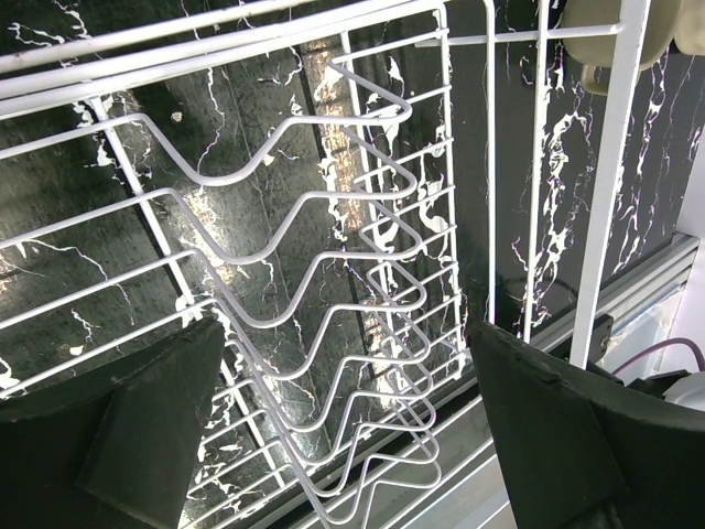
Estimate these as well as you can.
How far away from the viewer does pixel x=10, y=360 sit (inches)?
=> 7.8 in.
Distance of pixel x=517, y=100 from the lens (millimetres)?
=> 308 mm.
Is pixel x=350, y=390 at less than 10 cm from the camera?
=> No.
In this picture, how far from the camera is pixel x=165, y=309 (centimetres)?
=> 22.9 cm.
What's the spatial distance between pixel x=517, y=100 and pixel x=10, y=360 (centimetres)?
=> 34.1 cm.
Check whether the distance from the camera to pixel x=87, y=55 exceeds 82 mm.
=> Yes.
